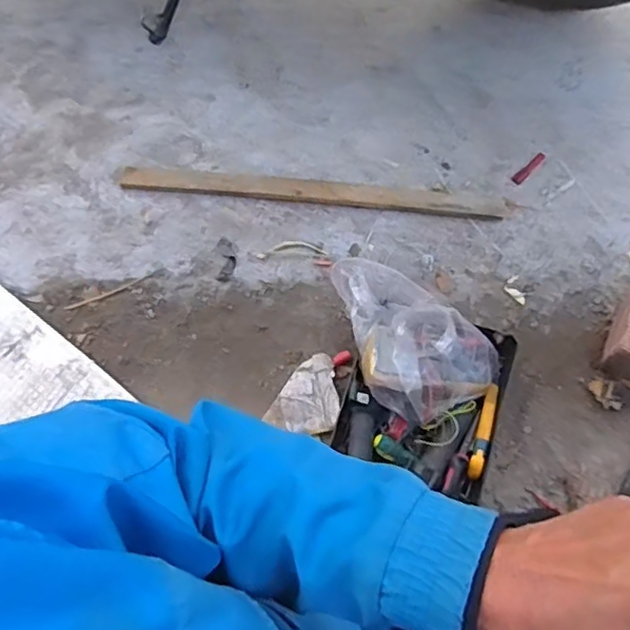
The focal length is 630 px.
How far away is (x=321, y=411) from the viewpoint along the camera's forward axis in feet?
3.12

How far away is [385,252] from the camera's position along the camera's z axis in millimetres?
1039

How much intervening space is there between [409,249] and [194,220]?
1.219 ft

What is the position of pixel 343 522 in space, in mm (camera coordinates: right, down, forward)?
(15, 108, 330)

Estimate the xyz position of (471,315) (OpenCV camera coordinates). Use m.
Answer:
(0.249, 0.001, 1.008)

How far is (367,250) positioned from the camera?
1.04 meters

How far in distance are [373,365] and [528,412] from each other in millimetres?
261

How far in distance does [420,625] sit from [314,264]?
78.5 cm

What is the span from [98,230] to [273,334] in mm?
364

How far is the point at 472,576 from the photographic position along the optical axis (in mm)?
294

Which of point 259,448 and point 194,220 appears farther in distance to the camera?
point 194,220

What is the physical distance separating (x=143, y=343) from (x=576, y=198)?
2.488 ft

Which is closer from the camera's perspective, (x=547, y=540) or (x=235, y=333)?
(x=547, y=540)

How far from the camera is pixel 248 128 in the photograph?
1.12 meters

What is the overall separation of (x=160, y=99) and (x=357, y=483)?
3.273ft

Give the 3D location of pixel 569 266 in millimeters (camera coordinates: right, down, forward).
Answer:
(413, -80, 1027)

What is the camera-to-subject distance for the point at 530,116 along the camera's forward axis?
1.11 metres

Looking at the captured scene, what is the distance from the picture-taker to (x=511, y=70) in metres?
1.15

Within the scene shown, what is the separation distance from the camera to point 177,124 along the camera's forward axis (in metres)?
1.14

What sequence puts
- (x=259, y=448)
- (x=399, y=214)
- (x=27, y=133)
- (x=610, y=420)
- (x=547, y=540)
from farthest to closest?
(x=27, y=133), (x=399, y=214), (x=610, y=420), (x=259, y=448), (x=547, y=540)

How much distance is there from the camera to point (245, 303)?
1049 millimetres

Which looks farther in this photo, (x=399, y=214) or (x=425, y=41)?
(x=425, y=41)

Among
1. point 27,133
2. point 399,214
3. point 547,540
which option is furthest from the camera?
point 27,133
